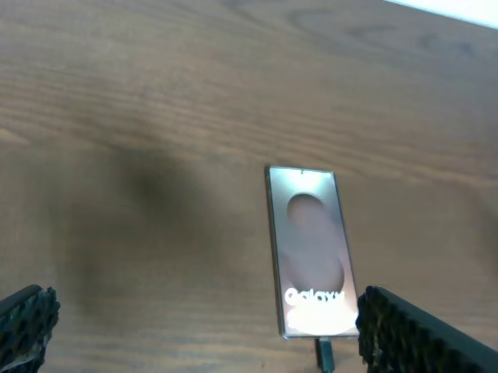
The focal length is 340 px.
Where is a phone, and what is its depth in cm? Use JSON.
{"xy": [315, 293], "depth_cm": 29.9}
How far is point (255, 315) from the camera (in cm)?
28.3
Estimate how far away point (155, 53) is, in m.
0.377
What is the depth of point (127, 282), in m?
0.267
